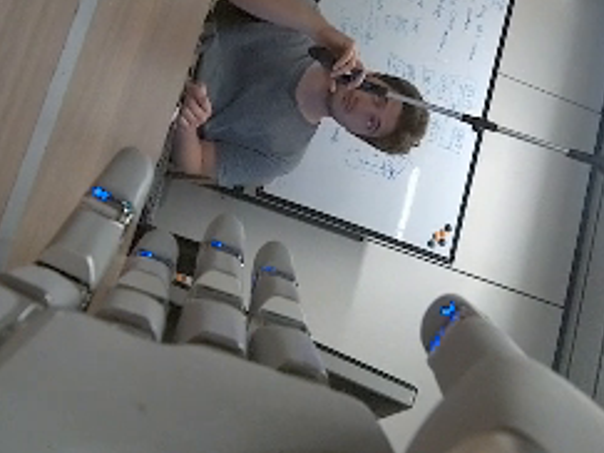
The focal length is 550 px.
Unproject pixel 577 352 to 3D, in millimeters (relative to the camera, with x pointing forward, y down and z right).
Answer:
(2250, 479, 1150)

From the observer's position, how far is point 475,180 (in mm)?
2387

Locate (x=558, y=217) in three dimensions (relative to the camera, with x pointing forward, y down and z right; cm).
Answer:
(244.1, -3.9, 116.2)

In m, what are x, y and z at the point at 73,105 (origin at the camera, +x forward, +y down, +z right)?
(0.278, -0.056, -0.113)

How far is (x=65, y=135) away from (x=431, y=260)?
1.98 m

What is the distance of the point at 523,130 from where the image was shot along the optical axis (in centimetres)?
245.3

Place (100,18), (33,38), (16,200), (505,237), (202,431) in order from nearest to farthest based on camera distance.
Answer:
(202,431), (33,38), (16,200), (100,18), (505,237)

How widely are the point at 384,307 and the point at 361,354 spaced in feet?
0.65

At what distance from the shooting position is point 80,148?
0.30 m

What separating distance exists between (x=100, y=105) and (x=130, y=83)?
4.9 cm

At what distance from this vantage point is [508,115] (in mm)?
2445

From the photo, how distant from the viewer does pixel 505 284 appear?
2.38m

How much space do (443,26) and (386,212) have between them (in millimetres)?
784

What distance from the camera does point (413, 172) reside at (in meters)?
2.15

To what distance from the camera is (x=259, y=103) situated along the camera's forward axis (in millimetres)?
1496

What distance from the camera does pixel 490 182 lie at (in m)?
2.40

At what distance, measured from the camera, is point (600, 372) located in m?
2.10

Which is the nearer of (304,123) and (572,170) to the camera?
(304,123)

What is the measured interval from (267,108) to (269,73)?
0.282ft

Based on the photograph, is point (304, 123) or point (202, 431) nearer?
point (202, 431)

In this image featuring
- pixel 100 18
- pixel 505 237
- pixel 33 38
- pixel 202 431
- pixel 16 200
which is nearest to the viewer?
pixel 202 431

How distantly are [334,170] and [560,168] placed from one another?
112.0 centimetres

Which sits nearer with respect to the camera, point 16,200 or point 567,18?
point 16,200
